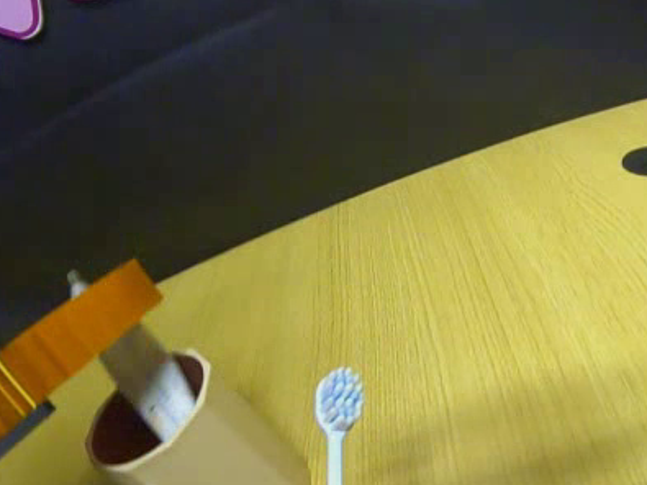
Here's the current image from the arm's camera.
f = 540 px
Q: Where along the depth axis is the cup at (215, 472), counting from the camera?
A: Around 19.9 cm
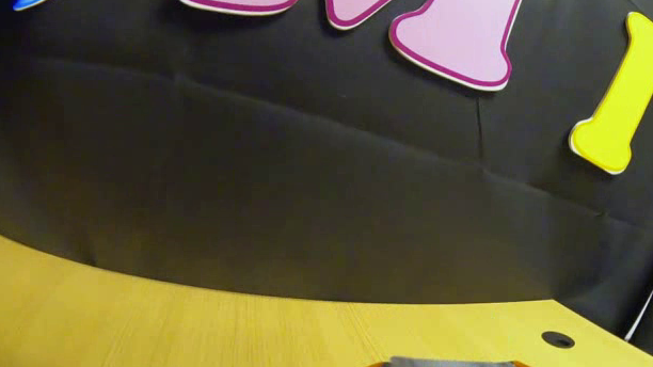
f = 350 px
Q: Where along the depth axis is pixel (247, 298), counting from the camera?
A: Around 38.1 cm
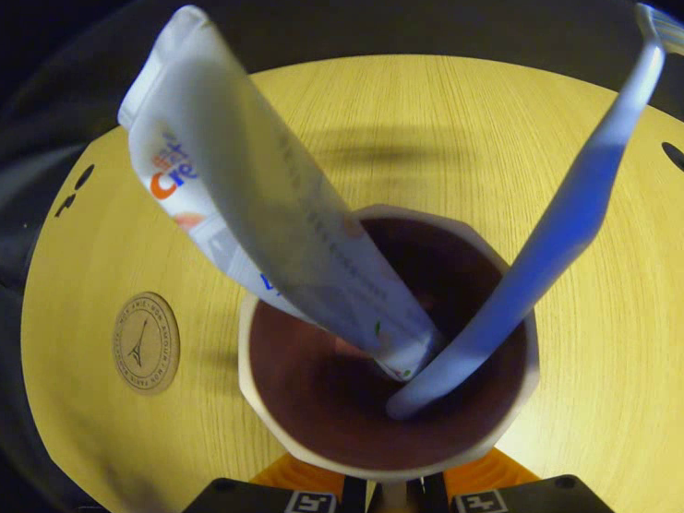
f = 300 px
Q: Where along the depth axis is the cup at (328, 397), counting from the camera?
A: Around 9.3 cm
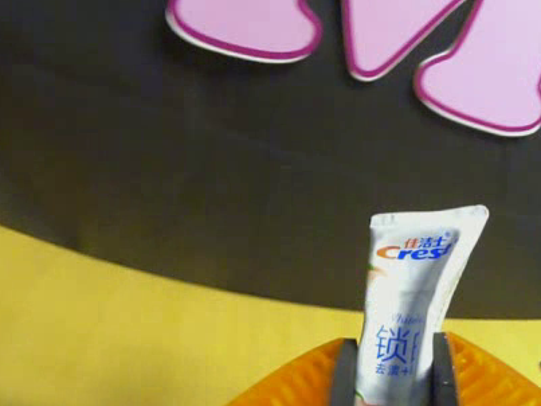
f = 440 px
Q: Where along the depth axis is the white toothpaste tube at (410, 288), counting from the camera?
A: Around 13.4 cm
